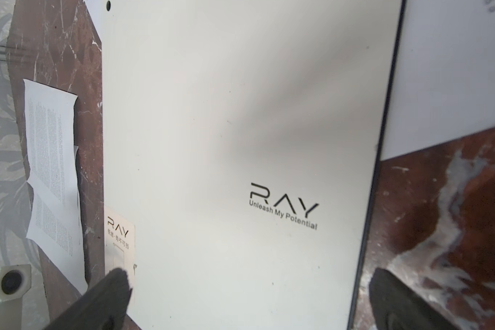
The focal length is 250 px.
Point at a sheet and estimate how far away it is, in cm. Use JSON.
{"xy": [56, 220], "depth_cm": 44.3}
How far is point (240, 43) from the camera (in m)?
0.146
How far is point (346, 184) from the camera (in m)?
0.115
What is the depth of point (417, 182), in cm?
9.9
